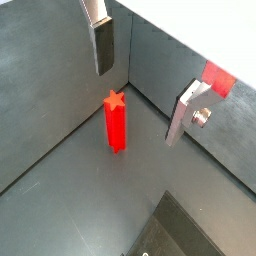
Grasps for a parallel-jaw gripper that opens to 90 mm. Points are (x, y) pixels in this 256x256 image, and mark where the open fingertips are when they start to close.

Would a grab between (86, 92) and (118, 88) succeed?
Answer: No

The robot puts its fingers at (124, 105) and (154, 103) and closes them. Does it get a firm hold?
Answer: No

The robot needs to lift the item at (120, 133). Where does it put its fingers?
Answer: [[99, 116], [130, 114]]

